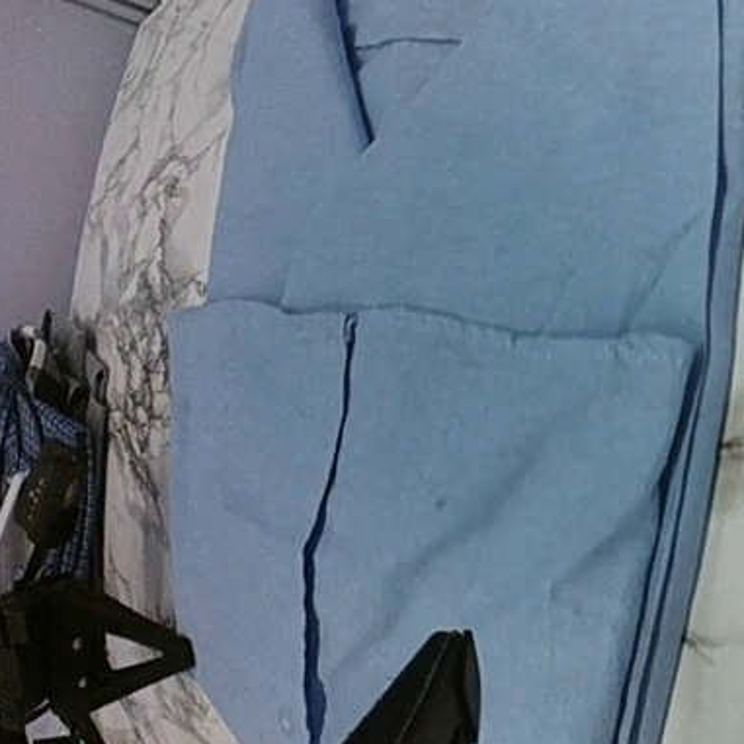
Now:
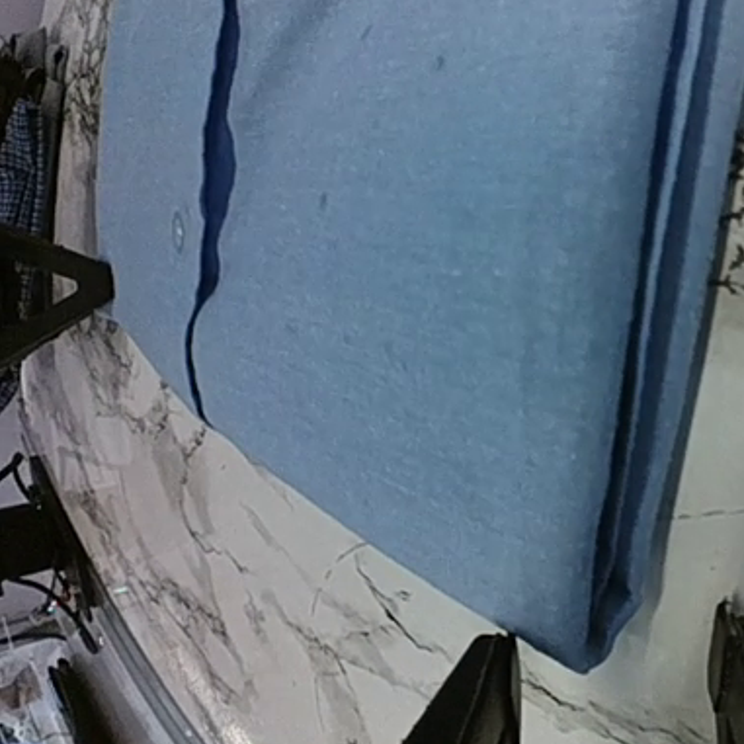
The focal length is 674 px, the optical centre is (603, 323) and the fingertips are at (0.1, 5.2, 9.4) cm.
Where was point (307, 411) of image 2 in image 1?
out of view
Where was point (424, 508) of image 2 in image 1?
out of view
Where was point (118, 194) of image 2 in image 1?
[199, 615]
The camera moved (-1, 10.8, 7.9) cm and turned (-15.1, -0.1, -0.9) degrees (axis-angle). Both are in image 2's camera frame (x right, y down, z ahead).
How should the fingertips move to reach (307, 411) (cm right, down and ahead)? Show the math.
In image 1: out of view, so can't triangulate
Depth ≈ 14.4 cm
Right of the camera ≈ -6.8 cm
Down from the camera ≈ 2.0 cm
Offset = (right, down, depth) - fingertips = (-6.8, 2.0, 14.4) - (0.1, 5.2, 9.4) = (-6.9, -3.2, 5.0) cm
Between the fingers? no
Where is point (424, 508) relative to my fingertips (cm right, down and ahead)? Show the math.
In image 1: out of view, so can't triangulate
Depth ≈ 12.2 cm
Right of the camera ≈ -3.4 cm
Down from the camera ≈ 3.5 cm
Offset = (right, down, depth) - fingertips = (-3.4, 3.5, 12.2) - (0.1, 5.2, 9.4) = (-3.5, -1.7, 2.8) cm
Between the fingers? no
